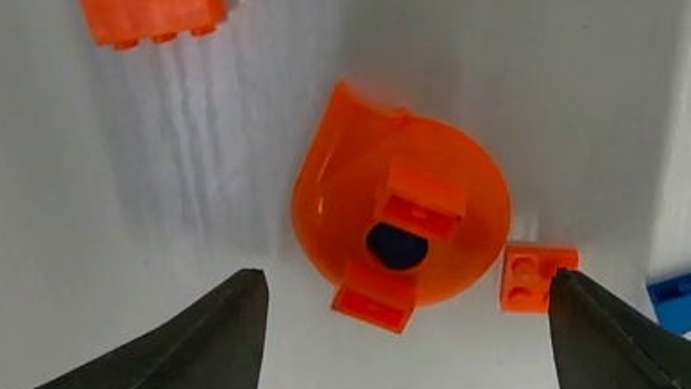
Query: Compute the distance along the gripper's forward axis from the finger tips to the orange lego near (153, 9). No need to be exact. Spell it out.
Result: three centimetres
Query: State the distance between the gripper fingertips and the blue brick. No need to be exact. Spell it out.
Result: six centimetres
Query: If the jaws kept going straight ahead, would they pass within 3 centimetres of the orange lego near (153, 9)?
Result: no
